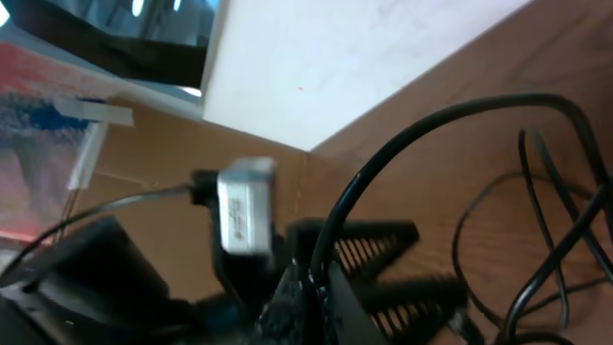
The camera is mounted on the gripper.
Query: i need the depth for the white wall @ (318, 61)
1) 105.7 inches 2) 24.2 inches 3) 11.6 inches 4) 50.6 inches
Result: 2
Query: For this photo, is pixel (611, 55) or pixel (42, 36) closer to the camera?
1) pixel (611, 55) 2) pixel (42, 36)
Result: 1
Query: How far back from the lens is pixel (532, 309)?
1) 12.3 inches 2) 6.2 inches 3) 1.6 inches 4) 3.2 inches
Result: 1
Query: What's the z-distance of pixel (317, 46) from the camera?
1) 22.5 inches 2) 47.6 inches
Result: 1
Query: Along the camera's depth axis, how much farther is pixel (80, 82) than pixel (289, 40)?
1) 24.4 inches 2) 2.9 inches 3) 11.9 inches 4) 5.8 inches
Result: 3
